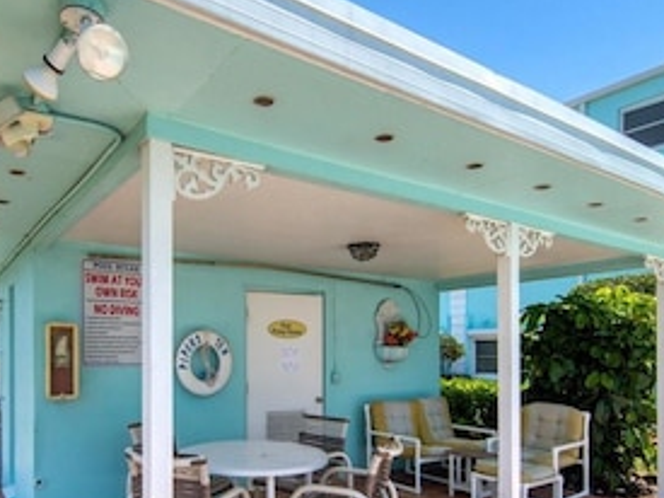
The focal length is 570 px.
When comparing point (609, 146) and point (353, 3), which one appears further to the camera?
point (609, 146)

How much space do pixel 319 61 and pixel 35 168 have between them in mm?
1710

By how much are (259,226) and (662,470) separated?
4.32m

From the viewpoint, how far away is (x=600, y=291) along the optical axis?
270 inches

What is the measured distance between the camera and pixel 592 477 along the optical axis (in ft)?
20.7

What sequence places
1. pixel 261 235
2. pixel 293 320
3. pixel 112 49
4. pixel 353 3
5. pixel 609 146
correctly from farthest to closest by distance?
1. pixel 293 320
2. pixel 261 235
3. pixel 609 146
4. pixel 353 3
5. pixel 112 49

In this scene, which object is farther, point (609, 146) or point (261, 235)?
point (261, 235)

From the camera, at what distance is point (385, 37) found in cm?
229

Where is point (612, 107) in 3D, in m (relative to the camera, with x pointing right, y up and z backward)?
(5.91, 2.98, -14.30)

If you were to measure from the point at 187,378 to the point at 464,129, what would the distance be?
356cm

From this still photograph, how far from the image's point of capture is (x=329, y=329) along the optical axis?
658 centimetres

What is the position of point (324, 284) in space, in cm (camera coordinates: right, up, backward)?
(-15, -43, -664)

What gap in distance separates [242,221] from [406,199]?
50.7 inches

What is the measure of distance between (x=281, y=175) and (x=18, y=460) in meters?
3.95

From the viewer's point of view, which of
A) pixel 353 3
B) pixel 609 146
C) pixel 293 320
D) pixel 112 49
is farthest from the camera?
pixel 293 320

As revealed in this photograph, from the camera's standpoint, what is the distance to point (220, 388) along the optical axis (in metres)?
5.44

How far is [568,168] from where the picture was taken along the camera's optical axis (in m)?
3.51

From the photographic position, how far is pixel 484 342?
15717 millimetres

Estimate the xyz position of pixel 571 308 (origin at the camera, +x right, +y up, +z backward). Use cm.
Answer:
(252, -70, -679)

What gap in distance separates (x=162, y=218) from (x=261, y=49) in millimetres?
804

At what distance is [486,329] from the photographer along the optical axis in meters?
15.4

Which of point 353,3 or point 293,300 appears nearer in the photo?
point 353,3

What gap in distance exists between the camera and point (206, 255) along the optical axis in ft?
17.6
